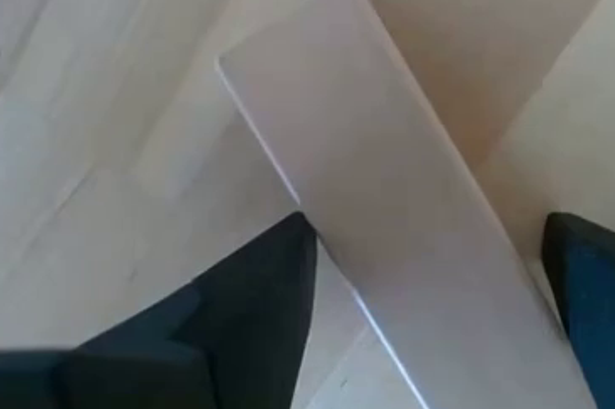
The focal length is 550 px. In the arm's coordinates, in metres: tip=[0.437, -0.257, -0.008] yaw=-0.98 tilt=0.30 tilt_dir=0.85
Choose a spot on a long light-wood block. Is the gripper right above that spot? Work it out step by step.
Long light-wood block: pixel (390, 260)
Spot straight below the gripper: (433, 248)
Error right in the picture ≈ -0.008 m
Error up in the picture ≈ 0.001 m
Picture right, in the arm's axes = (cos(yaw), sin(yaw)) = (cos(-0.98), sin(-0.98)) = (0.557, -0.830)
Picture up, in the arm's axes = (-sin(yaw), cos(yaw)) = (0.830, 0.557)
Move = error right × picture right + error up × picture up = -0.008 × (0.557, -0.830) + 0.001 × (0.830, 0.557) = (-0.004, 0.007) m
New position = tip + move = (0.437, -0.257) + (-0.004, 0.007) = (0.433, -0.250) m
Length of the move = √((-0.004)² + 0.007²) = 0.008 m
Lined up (within 0.02 m)? 0.008 < 0.02, so yes
